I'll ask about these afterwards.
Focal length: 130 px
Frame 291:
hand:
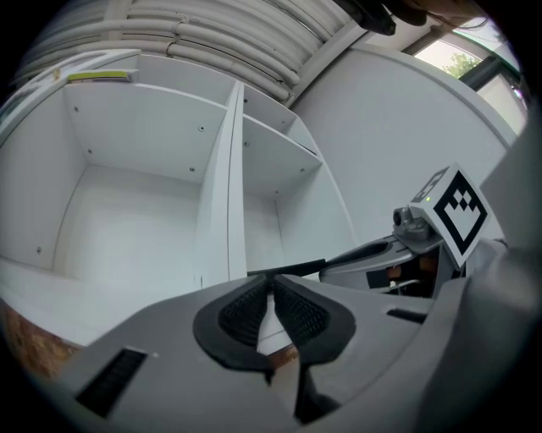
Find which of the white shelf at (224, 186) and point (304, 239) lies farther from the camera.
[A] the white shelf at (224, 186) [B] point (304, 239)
[B] point (304, 239)
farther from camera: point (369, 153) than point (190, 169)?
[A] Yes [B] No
[A] Yes
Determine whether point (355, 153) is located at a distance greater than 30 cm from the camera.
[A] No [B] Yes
[B] Yes
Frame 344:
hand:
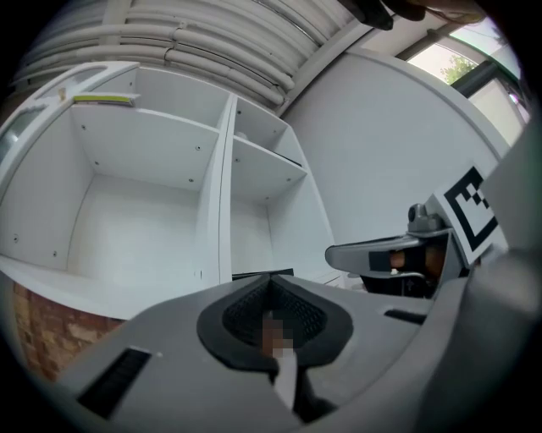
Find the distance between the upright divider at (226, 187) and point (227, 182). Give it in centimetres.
0.9 cm
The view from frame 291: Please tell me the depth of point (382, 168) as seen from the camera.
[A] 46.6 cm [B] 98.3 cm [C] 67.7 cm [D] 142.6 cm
[A] 46.6 cm
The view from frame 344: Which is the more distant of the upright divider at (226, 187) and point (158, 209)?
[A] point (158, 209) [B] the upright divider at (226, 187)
[A] point (158, 209)
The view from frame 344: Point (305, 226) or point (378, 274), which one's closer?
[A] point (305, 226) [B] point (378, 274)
[B] point (378, 274)
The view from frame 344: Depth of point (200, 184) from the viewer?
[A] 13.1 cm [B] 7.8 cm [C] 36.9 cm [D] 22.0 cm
[C] 36.9 cm
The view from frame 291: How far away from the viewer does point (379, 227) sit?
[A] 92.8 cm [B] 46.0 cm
[B] 46.0 cm
